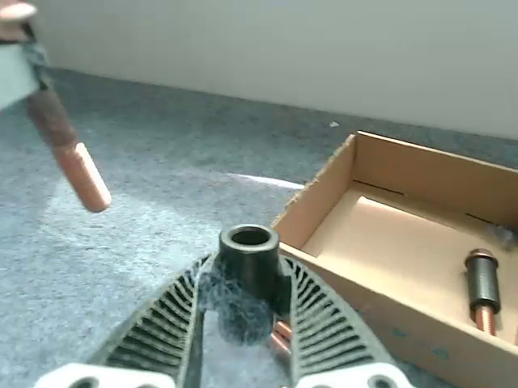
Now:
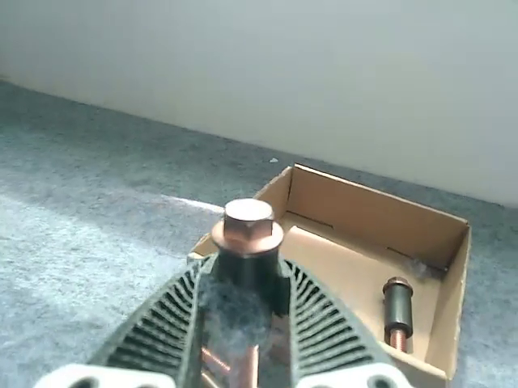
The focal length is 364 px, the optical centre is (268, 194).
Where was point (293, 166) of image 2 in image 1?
[357, 134]
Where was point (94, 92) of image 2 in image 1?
[151, 71]
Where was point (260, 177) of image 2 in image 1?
[321, 145]
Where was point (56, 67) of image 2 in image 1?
[113, 50]
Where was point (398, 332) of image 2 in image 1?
[484, 309]
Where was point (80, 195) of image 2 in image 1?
[155, 179]
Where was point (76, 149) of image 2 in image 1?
[144, 133]
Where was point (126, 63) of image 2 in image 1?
[178, 38]
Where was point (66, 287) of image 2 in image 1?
[156, 270]
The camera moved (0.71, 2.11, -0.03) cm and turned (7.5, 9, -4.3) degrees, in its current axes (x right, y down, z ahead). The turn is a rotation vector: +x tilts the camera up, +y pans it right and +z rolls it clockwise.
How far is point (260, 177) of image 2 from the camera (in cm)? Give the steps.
Same point in image 1: (321, 145)
Lens distortion: small
With the camera's turn undone = (321, 145) rotated by (-7.5, -9, 4.3) degrees = (265, 195)
Parallax in y = 195 - 177 = 18 px
Pixels from centre = 195 - 194 = 1 px
Depth = (focal length × move down - pixels from centre × move ahead) / parallax = (364 × 2.11 - 1 × (-0.03)) / 18 = (768.04 - (-0.03)) / 18 = 768.07 / 18 = 42.7 cm
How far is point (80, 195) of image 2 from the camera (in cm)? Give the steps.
Same point in image 1: (155, 179)
Lens distortion: small
With the camera's turn undone = (155, 179) rotated by (-7.5, -9, 4.3) degrees = (88, 216)
Parallax in y = 216 - 195 = 21 px
Pixels from centre = 216 - 194 = 22 px
Depth = (focal length × move down - pixels from centre × move ahead) / parallax = (364 × 2.11 - 22 × (-0.03)) / 21 = (768.04 - (-0.66)) / 21 = 768.7 / 21 = 36.6 cm
